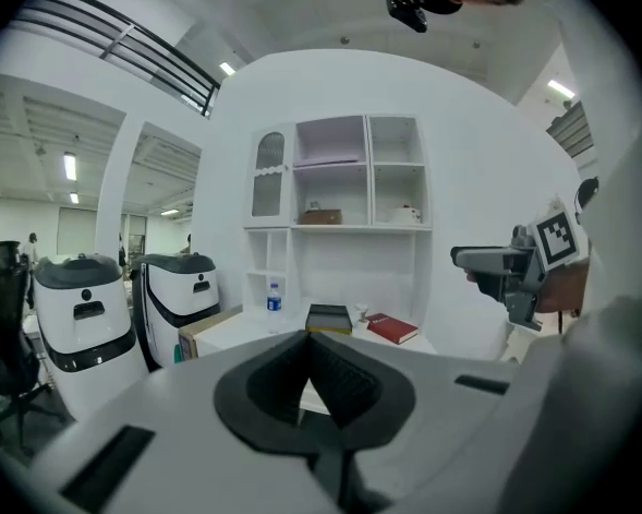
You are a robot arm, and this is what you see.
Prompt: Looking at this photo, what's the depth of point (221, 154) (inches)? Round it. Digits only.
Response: 55

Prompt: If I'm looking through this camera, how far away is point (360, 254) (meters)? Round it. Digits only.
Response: 1.02

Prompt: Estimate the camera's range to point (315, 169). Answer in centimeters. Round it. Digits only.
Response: 81

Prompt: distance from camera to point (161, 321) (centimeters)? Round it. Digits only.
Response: 78

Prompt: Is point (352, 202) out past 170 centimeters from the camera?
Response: No

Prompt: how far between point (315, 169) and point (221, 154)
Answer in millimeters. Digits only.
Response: 1337

